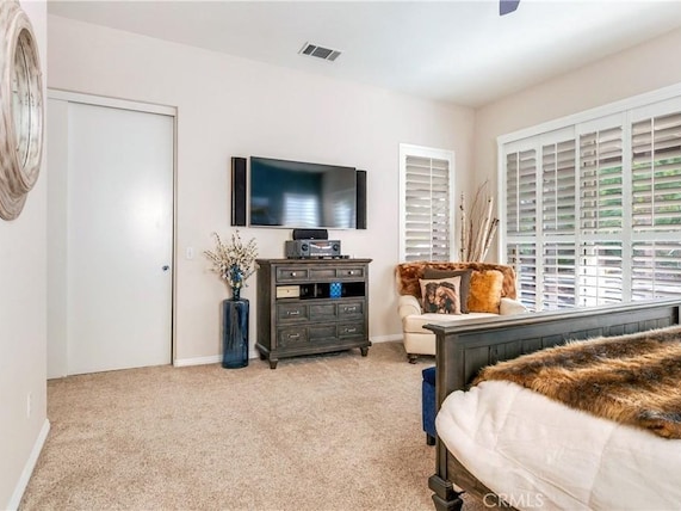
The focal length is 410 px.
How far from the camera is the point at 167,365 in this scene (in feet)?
12.3

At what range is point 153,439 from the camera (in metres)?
2.29

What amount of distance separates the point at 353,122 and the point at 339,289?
1895 mm

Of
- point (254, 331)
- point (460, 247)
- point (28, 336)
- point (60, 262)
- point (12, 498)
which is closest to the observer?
point (12, 498)

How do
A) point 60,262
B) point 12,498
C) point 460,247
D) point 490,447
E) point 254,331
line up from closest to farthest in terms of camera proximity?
point 490,447 < point 12,498 < point 60,262 < point 254,331 < point 460,247

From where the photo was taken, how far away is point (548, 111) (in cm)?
453

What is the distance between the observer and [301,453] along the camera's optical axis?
2148 millimetres

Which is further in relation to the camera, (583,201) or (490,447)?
(583,201)

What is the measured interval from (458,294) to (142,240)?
9.94 feet

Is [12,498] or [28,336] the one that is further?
[28,336]

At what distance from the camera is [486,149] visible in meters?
5.30

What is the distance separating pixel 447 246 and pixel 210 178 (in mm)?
2978

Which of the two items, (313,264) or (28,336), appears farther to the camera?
(313,264)

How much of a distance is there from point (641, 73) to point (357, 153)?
8.87 ft

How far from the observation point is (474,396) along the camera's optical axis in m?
1.51

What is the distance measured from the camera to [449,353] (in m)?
1.60

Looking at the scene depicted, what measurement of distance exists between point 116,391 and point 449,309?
2.95 m

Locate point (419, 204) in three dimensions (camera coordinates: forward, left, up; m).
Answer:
(5.02, -0.95, 0.62)

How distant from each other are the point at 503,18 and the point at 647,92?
1.51 m

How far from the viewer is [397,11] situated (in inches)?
126

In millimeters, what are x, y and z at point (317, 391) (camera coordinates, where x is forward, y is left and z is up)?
(3090, 171, -1015)

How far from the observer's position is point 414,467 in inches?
78.9

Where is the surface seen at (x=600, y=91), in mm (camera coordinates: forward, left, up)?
(4046, -2529, 1597)
